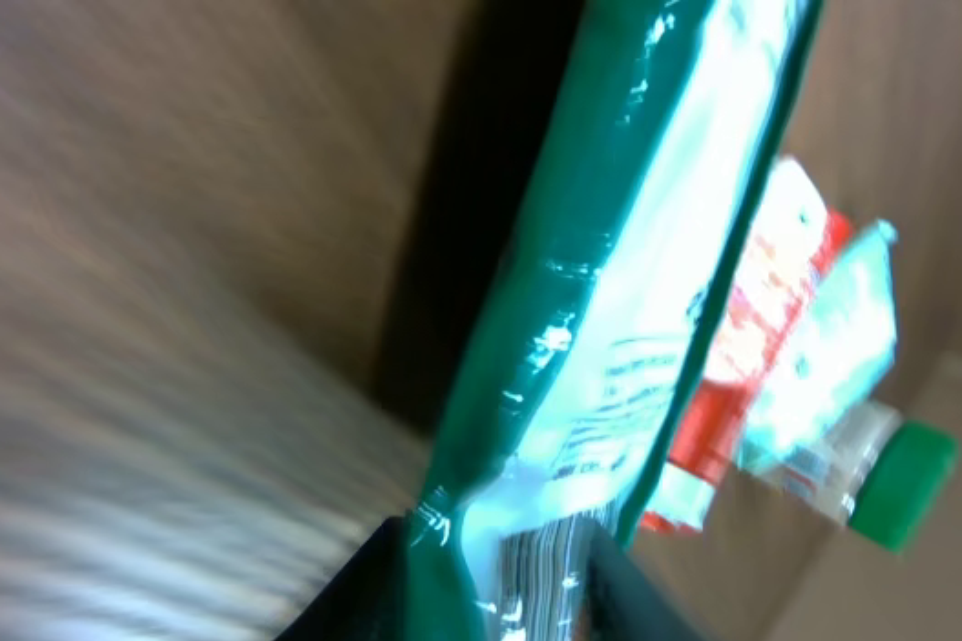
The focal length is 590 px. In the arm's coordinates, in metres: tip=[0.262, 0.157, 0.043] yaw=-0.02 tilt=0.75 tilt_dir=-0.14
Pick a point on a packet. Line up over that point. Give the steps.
Packet: at (557, 338)
Going straight down, the gripper lands at: (325, 397)
Gap right in the image ~ 0.016 m
Gap up in the image ~ 0.030 m
Image right, in the arm's axes = (cos(yaw), sin(yaw)) = (cos(-0.02), sin(-0.02)) = (1.000, -0.020)
Image up, in the arm's axes = (-sin(yaw), cos(yaw)) = (0.020, 1.000)
Move = gap right * image right + gap up * image up = 0.016 * (1.000, -0.020) + 0.030 * (0.020, 1.000) = (0.017, 0.030) m
New position = tip + move = (0.262, 0.157) + (0.017, 0.030) = (0.279, 0.187) m
Distance to move = sqrt(0.017**2 + 0.030**2) = 0.034 m
Lined up already (within 0.02 m)? 0.034 >= 0.02, so no
